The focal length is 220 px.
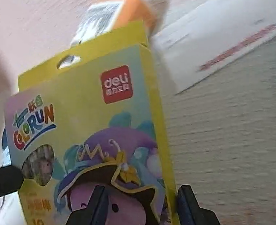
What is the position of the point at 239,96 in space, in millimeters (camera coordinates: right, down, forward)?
(76, -13, 155)

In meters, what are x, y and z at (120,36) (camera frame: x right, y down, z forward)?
(-0.010, -0.047, 0.131)

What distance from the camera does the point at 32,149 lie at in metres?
0.146

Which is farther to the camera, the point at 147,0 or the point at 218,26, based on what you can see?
the point at 147,0

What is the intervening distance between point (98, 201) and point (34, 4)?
0.377 m

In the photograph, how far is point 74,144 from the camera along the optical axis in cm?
13.2

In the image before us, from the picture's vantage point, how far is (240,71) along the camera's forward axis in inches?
6.44

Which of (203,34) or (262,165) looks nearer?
(262,165)

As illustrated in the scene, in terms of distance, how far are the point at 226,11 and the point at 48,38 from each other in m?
0.316

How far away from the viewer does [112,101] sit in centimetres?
12.4

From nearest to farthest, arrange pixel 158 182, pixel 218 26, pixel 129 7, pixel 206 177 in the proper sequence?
pixel 158 182
pixel 206 177
pixel 218 26
pixel 129 7

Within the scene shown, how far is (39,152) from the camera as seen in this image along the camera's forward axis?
14.3 cm

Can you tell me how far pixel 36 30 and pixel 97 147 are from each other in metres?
0.352

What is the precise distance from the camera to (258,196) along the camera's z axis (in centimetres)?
11.7

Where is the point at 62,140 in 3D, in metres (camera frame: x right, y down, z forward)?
(-0.048, 0.017, 0.136)

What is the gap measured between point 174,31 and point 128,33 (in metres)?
0.115

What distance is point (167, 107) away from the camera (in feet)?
0.630

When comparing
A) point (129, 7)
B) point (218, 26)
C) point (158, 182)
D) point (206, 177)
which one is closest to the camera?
point (158, 182)

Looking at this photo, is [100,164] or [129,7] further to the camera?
[129,7]

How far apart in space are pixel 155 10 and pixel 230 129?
0.188 m

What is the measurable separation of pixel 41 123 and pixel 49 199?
53 mm

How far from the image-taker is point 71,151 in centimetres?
13.3

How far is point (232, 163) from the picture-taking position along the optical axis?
13.8 cm
